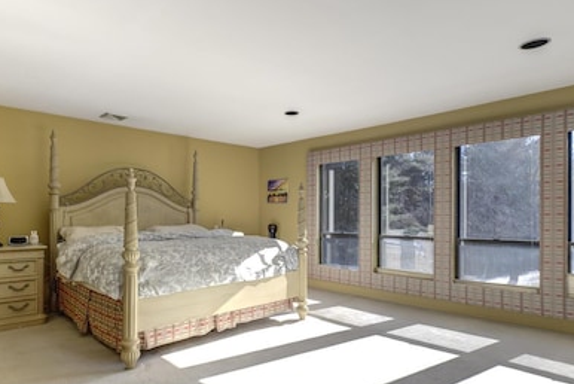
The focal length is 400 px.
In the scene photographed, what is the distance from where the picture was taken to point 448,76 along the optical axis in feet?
12.3

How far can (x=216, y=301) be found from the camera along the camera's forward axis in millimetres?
3457

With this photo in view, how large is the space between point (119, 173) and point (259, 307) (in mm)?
2736

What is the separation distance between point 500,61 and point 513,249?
212cm

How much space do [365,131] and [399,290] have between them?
2246 millimetres

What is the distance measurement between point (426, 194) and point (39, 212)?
189 inches

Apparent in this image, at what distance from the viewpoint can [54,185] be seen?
4.39 metres

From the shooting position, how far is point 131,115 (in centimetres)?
480

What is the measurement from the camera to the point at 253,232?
699 centimetres

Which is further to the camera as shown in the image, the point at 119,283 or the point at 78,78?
the point at 78,78

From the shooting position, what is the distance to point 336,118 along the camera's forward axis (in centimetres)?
520

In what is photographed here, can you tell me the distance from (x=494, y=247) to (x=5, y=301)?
522 centimetres

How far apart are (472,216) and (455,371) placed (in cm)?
238

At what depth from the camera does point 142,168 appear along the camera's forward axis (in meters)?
5.45

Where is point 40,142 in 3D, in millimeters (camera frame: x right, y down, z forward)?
(-2964, -587, 4563)

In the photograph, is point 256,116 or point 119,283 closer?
point 119,283

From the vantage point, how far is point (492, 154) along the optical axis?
4.73 m

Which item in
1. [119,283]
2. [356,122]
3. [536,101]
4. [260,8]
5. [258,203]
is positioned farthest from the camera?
[258,203]

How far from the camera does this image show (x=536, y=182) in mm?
4398

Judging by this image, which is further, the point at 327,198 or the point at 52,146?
the point at 327,198

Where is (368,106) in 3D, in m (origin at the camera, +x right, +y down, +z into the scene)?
(0.90, -0.95, 4.68)

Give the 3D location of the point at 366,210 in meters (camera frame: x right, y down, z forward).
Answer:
(1.09, 0.28, 5.67)

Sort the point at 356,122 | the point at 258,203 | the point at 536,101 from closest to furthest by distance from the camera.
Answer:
the point at 536,101 < the point at 356,122 < the point at 258,203
